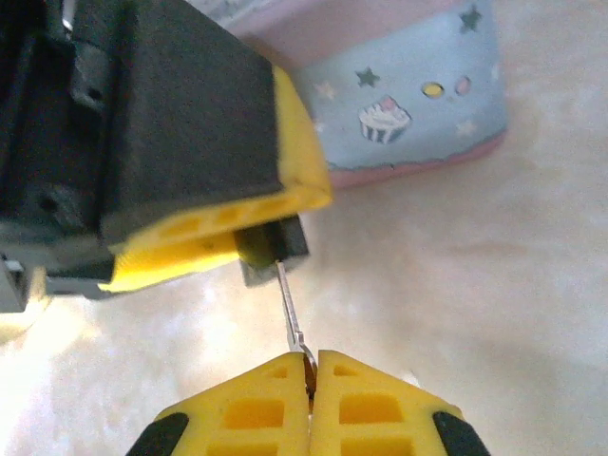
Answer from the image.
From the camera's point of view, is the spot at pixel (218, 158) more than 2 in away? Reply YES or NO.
YES.
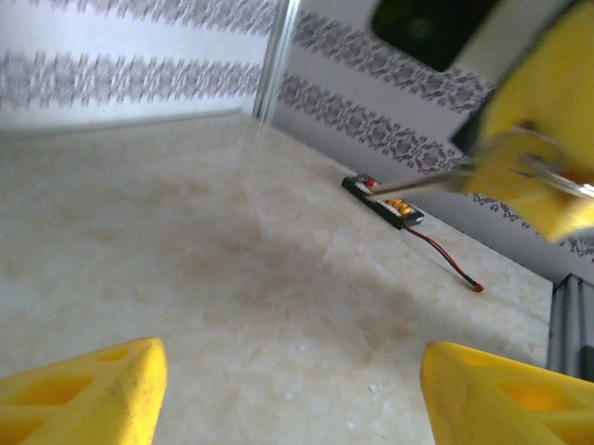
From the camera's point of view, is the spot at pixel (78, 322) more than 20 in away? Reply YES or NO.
NO.
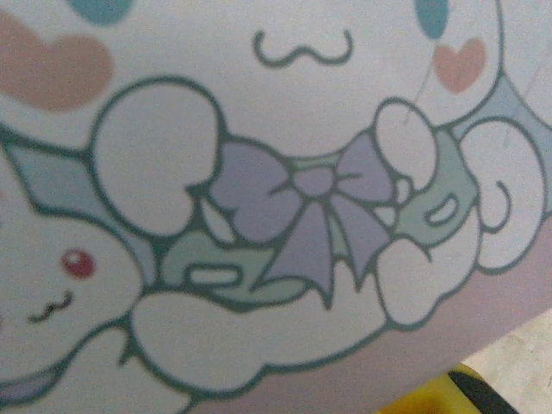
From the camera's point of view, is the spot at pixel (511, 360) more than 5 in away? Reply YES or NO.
YES.
